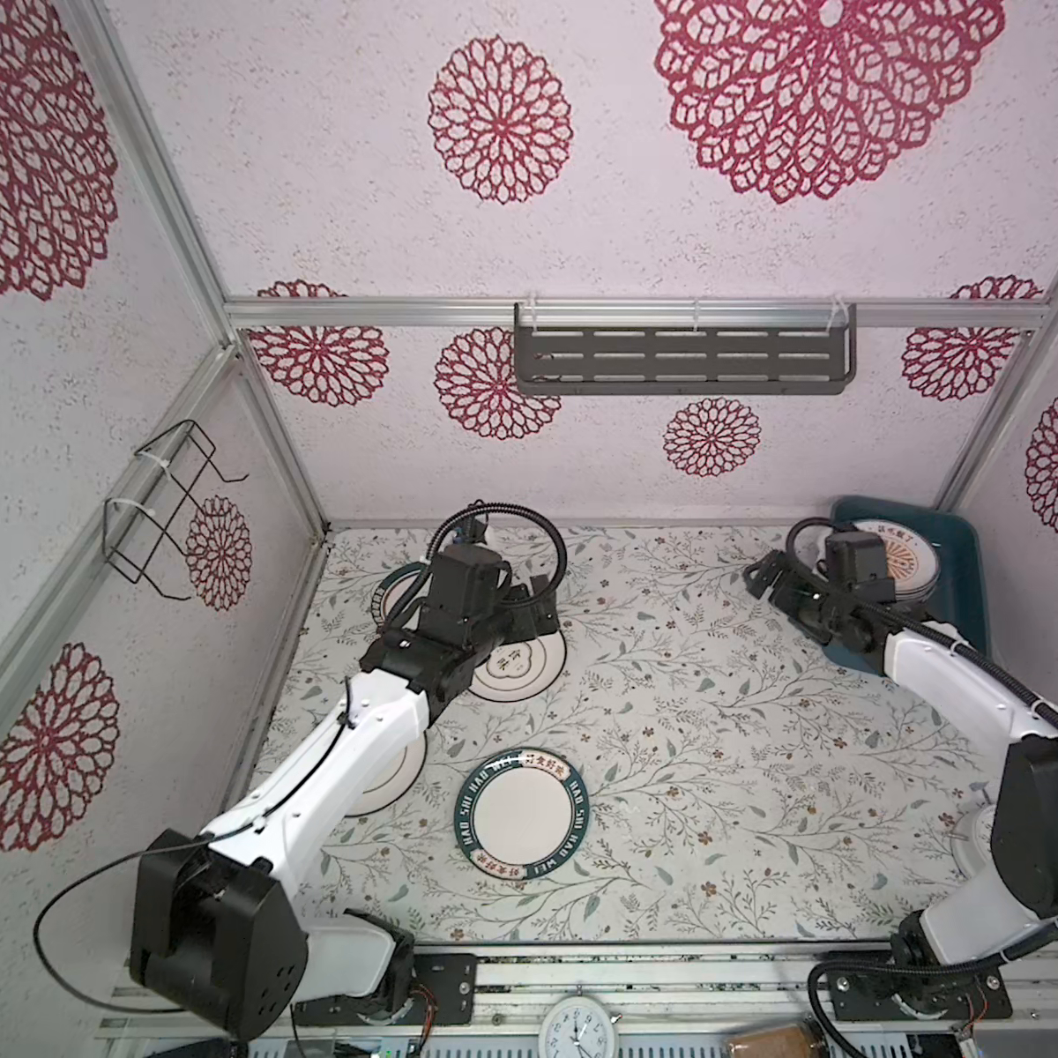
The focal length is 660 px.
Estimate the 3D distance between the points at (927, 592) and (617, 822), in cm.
64.1
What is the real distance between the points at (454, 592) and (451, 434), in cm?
60.8
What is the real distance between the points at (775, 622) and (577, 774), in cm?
42.9
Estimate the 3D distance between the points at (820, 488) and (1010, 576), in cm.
35.3
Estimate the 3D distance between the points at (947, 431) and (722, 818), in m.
0.774
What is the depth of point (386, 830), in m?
0.876
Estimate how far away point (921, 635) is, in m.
0.622
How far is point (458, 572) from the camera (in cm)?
60.0
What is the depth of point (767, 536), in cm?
123.7
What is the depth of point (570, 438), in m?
1.164
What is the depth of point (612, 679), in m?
1.030
